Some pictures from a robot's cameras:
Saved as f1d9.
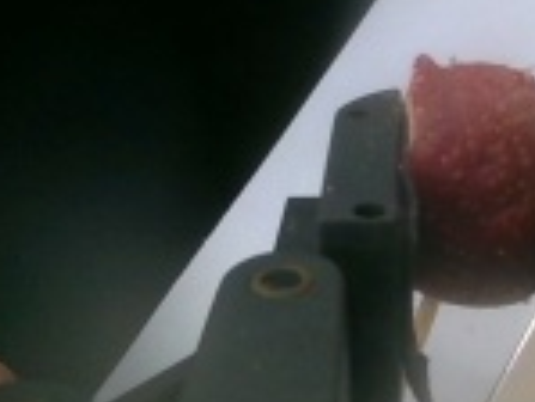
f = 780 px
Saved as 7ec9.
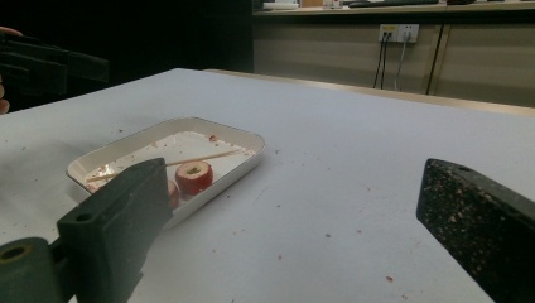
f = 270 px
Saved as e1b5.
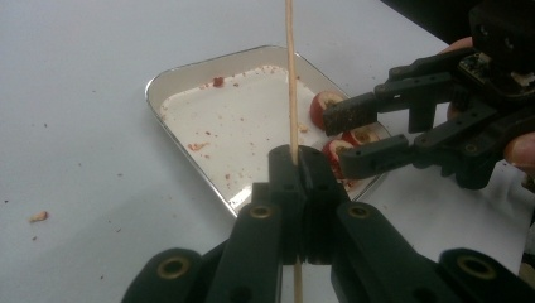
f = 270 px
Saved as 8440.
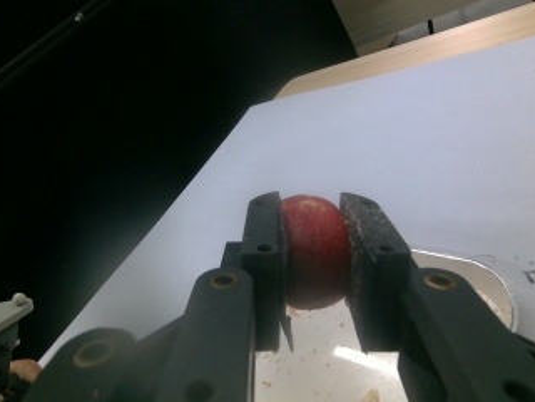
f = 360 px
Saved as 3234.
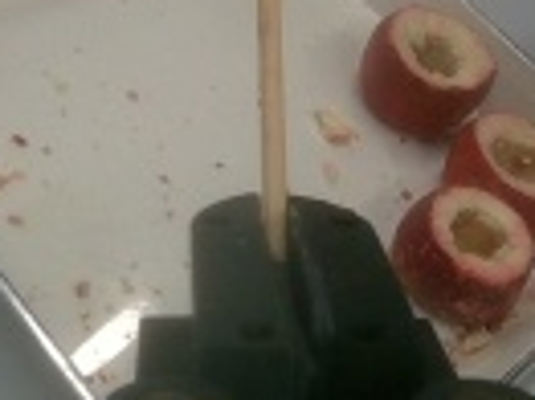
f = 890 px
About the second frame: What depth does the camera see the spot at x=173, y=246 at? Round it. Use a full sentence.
From where the picture was taken, the spot at x=173, y=246 is about 19 cm away.

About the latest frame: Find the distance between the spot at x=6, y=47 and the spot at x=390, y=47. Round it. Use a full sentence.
In the real scene, the spot at x=6, y=47 and the spot at x=390, y=47 are separated by 9 cm, point to point.

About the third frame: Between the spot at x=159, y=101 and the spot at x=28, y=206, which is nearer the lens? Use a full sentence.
When the spot at x=28, y=206 and the spot at x=159, y=101 are compared by distance to the camera, the closer is the spot at x=28, y=206.

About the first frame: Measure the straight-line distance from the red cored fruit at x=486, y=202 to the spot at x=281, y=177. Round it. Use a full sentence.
The distance from the red cored fruit at x=486, y=202 to the spot at x=281, y=177 is 40 cm.

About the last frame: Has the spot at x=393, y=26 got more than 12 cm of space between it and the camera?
yes

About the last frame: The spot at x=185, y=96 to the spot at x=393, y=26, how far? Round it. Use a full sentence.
A string stretched from the spot at x=185, y=96 to the spot at x=393, y=26 would measure 5 cm.

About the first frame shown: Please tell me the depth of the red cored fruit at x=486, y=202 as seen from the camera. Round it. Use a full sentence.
Measured from the camera, the red cored fruit at x=486, y=202 is 8 cm away.

